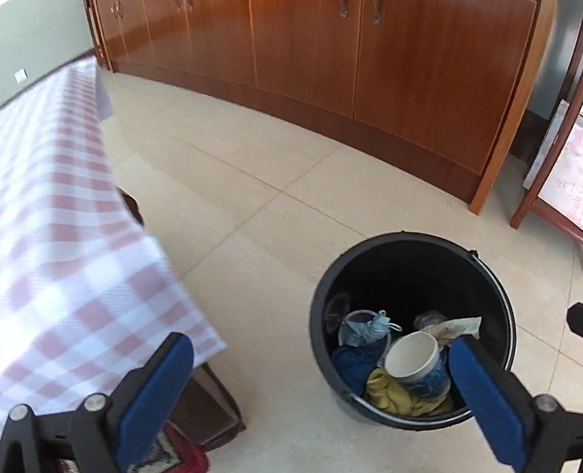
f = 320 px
Estimate, in the real 3D scene, the distance from point [450, 207] to point [186, 229]. Answer in millimetres.
Answer: 675 mm.
For this image, determine the depth of point [450, 207]. Answer in millimetres.
Answer: 748 mm.
How far into the scene is point [418, 206], counting from the camera? Answer in millimetres.
Answer: 754 mm.
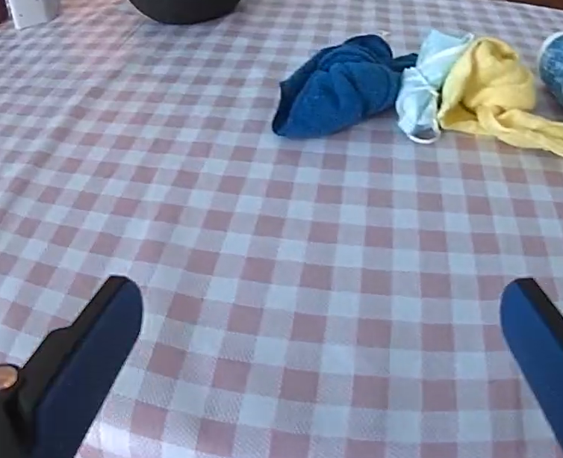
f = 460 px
Estimate, in the real 3D scene, the distance from point [198, 52] to point [287, 20]. Answer in millimetres.
Answer: 105 mm.
For this image, determine the depth of point [287, 20]. Answer in millimetres.
Answer: 430 mm.
How far into the scene is point [478, 293], counting from the camera? Answer in millimetres.
Answer: 209 mm.
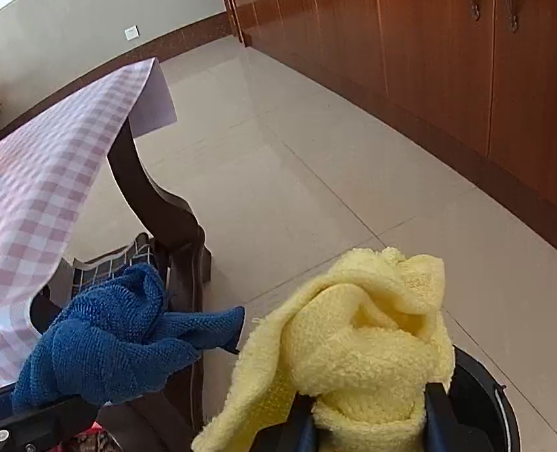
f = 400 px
Estimate, in the real 3D scene, the distance from point [329, 135] to point [178, 78]. Answer in millimetres.
Answer: 1337 mm.
For this image, determine the depth of point [470, 416]. Answer in millimetres.
Answer: 331 mm.
How far into the scene is point [212, 67], counting from the camera? Answer in millimetres.
Answer: 2107 mm.
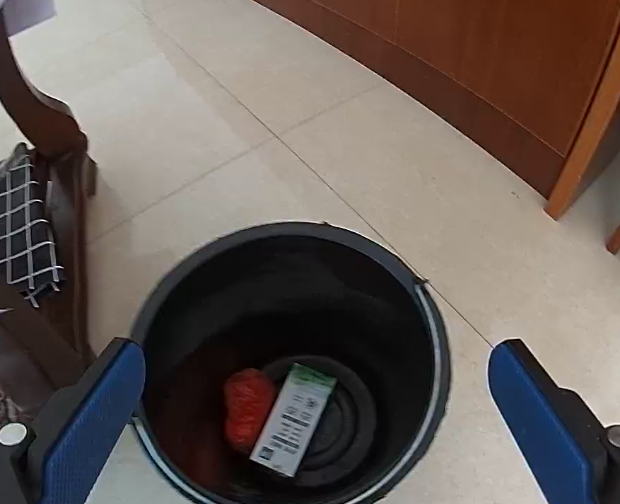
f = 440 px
Estimate, in the real 3D scene, the distance from point [338, 124] to point [194, 30]. Answer in millimetres.
Answer: 584 mm.
For this image, determine the depth of point [204, 396]. Answer in millimetres.
Answer: 436 mm.
How far into the scene is point [570, 100], counting from the camera? Answer in millimetres.
Answer: 503 mm.
